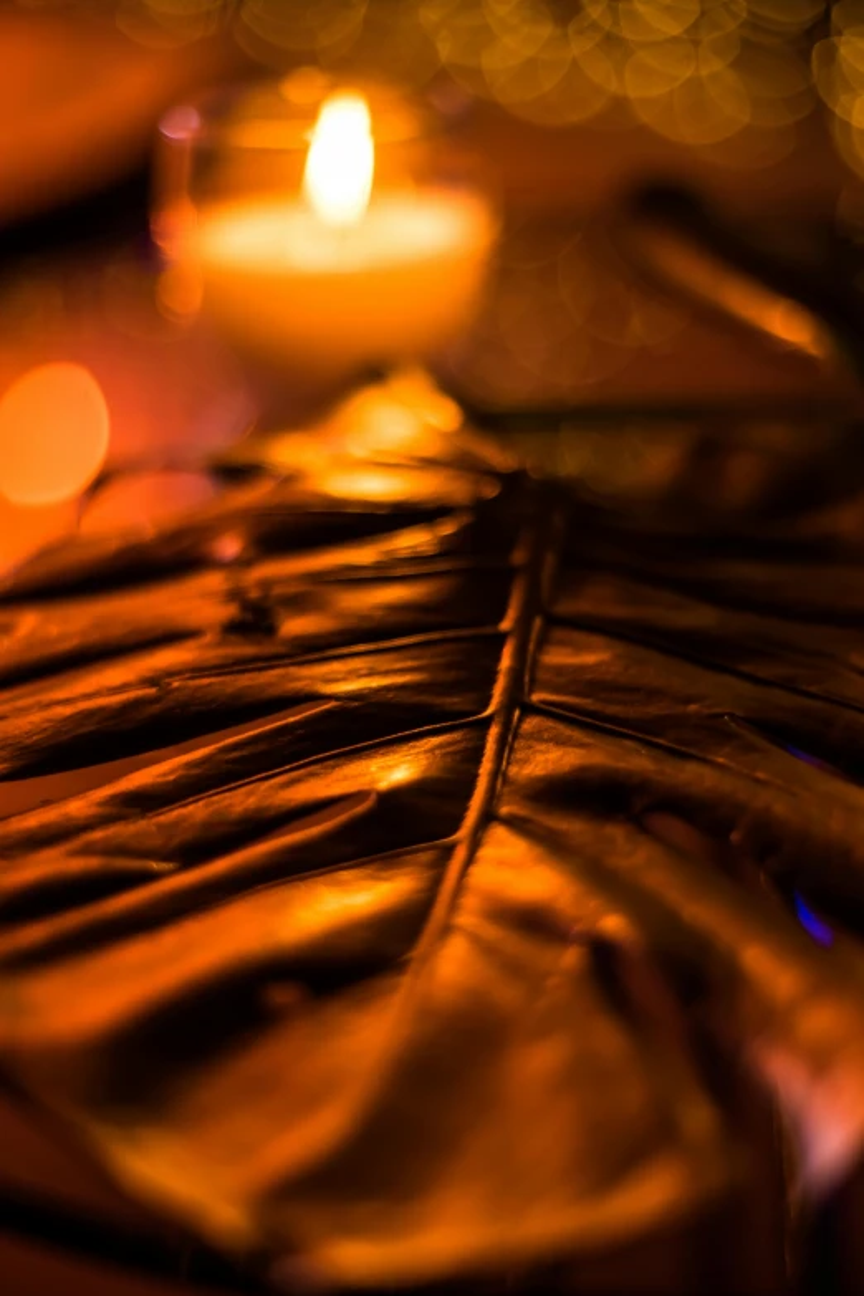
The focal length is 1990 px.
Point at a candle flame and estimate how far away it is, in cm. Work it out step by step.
Position in the image: (341, 161)
Edges: (336, 225), (346, 91)
Span in pixels = sqrt((346 - 336)**2 + (225 - 91)**2) = 134 px
Actual span ~ 3.1 cm
Distance = focal length * actual span / span in pixels = 1990 * 3.1 / 134 = 46.0 cm
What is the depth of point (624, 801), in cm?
26.5
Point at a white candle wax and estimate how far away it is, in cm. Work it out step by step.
Position in the image: (341, 277)
Edges: (202, 290), (484, 267)
Span in pixels = sqrt((484 - 202)**2 + (290 - 267)**2) = 283 px
Actual span ~ 6.5 cm
Distance = focal length * actual span / span in pixels = 1990 * 6.5 / 283 = 45.7 cm
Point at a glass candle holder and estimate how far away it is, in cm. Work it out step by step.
Position in the image: (321, 225)
Edges: (159, 179), (484, 272)
Span in pixels = sqrt((484 - 159)**2 + (272 - 179)**2) = 338 px
Actual span ~ 7.7 cm
Distance = focal length * actual span / span in pixels = 1990 * 7.7 / 338 = 45.3 cm
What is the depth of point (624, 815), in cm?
26.3
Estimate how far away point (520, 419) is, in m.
0.37
